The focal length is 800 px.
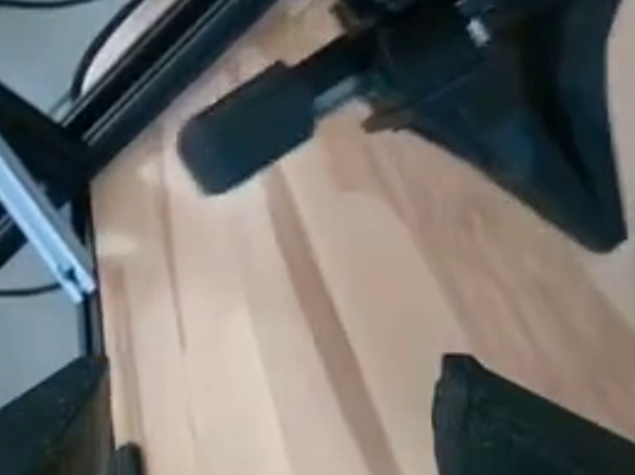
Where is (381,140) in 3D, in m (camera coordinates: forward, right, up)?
(0.383, 0.028, 0.045)

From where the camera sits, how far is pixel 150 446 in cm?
37.6

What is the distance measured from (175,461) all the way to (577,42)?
0.809ft

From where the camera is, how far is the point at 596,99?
0.773 feet

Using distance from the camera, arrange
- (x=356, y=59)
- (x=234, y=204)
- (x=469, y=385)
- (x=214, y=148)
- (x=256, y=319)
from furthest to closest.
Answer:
(x=234, y=204) > (x=256, y=319) > (x=356, y=59) > (x=214, y=148) > (x=469, y=385)

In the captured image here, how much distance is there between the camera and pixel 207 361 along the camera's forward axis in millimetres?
381

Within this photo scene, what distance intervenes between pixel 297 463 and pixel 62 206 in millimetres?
317

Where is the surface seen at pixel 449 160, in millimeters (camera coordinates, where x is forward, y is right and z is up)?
(350, 54, 33)

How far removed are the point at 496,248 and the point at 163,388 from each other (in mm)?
180

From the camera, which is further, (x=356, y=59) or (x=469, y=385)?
(x=356, y=59)

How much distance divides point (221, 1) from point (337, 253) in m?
0.232

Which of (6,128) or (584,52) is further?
(6,128)

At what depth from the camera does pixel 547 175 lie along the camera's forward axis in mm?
237

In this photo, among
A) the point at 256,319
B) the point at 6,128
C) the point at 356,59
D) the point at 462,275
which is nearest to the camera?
the point at 356,59

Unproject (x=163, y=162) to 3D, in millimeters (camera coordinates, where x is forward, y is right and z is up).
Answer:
(505, -100, 48)

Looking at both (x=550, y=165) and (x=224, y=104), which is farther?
(x=550, y=165)

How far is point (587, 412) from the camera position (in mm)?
259

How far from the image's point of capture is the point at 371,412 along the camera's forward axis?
12.12 inches

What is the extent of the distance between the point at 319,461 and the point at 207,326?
0.356 feet

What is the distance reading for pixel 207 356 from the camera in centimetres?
38.3

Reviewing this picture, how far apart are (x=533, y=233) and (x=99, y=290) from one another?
10.84 inches

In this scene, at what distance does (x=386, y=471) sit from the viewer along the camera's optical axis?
0.955 feet

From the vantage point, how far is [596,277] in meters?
0.280
